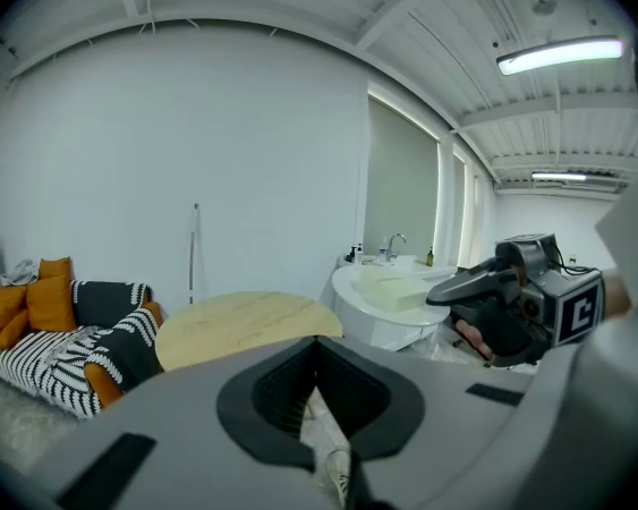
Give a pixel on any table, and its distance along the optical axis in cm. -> [241, 322], 50.1 cm
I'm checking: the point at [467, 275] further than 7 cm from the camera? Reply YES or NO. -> YES
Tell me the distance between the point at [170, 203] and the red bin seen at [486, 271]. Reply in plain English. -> This photo doesn't show any red bin.
